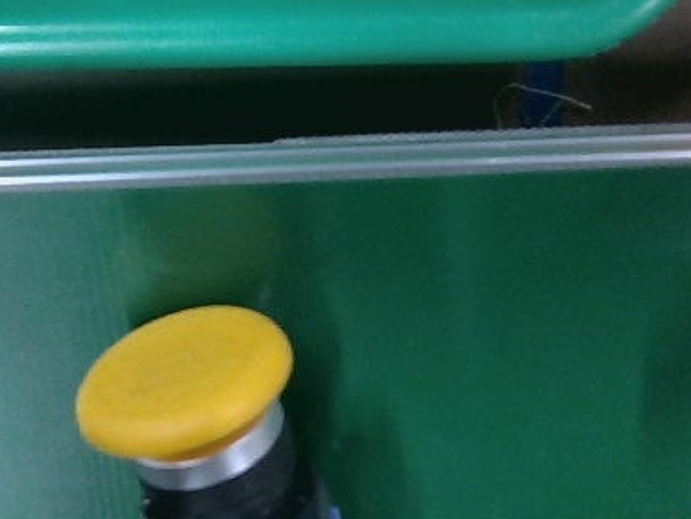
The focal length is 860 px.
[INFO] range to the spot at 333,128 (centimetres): 22.0
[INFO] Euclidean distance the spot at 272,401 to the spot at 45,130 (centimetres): 10.6
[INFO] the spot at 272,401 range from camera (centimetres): 14.9
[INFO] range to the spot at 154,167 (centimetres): 15.4
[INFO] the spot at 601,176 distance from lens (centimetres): 16.0
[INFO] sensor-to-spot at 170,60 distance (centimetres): 18.4
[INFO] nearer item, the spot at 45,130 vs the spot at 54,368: spot at 54,368
